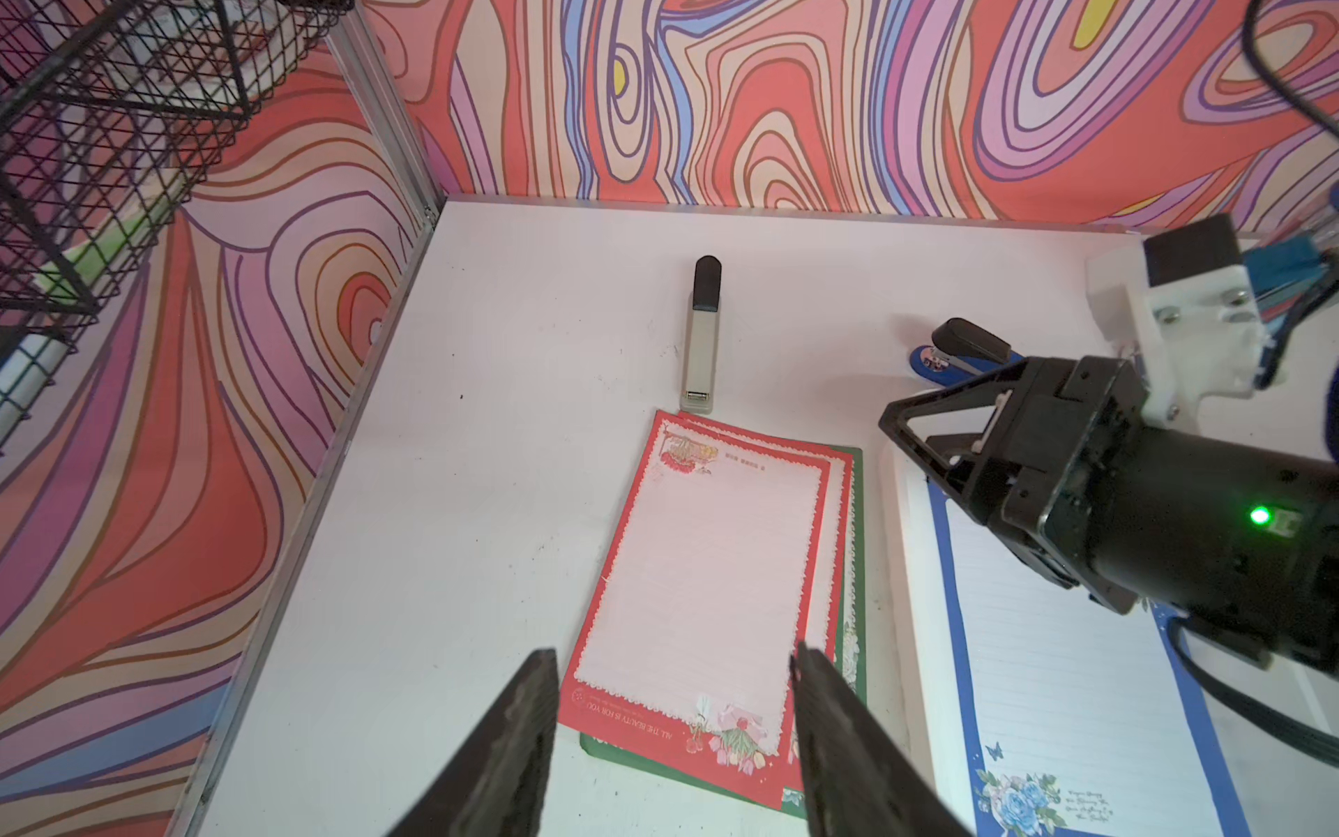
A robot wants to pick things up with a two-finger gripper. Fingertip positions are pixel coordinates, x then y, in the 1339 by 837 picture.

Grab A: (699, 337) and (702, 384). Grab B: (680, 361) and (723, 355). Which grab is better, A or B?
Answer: B

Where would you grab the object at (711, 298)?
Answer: [[681, 335], [725, 340]]

